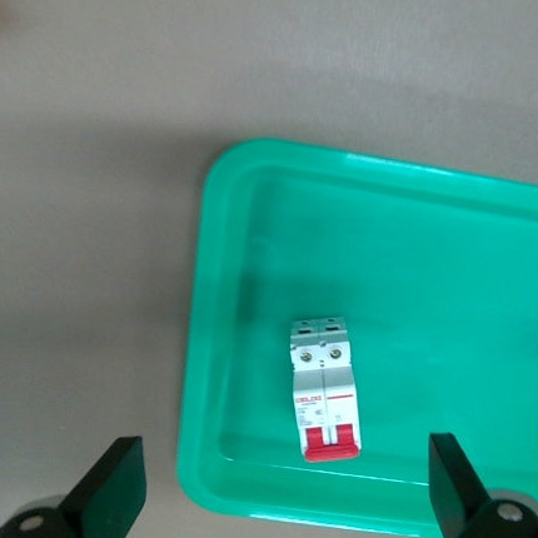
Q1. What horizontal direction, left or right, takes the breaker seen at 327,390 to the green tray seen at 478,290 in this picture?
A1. right

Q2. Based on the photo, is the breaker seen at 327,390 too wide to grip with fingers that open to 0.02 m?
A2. yes

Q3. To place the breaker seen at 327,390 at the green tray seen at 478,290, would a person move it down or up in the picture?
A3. up

